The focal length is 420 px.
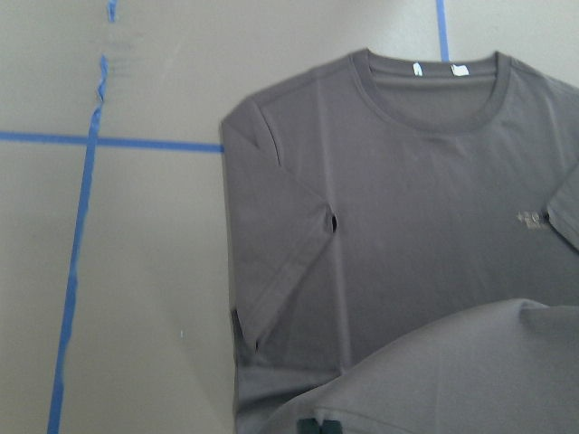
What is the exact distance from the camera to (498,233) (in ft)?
1.53

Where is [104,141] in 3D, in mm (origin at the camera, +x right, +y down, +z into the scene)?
(-196, -82, 444)

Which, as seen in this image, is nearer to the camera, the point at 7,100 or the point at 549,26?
the point at 7,100

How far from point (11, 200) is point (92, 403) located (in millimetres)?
215

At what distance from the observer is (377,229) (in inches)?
17.72

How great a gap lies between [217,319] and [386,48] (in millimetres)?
371

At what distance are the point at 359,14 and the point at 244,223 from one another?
299mm

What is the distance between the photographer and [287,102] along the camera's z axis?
1.564 feet

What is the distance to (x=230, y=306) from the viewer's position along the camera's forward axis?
418 millimetres

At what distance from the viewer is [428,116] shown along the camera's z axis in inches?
19.35

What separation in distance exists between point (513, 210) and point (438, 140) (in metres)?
0.12

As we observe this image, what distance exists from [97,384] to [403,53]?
48.9cm

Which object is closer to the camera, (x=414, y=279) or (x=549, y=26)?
(x=414, y=279)

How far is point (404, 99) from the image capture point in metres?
0.49

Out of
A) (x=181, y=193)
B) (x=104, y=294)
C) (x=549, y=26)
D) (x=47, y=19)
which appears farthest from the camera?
(x=549, y=26)

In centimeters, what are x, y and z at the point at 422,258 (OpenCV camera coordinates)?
(14.1, 4.1, 44.8)

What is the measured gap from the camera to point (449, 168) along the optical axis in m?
0.48

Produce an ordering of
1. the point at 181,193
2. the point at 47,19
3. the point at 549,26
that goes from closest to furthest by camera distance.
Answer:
the point at 181,193 → the point at 47,19 → the point at 549,26

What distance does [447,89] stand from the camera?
503mm

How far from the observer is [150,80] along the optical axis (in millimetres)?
466

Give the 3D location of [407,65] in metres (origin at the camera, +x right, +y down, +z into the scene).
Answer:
(0.141, -0.185, 0.505)

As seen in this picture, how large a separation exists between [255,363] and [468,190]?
29.8 cm

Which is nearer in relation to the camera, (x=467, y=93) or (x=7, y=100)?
(x=7, y=100)
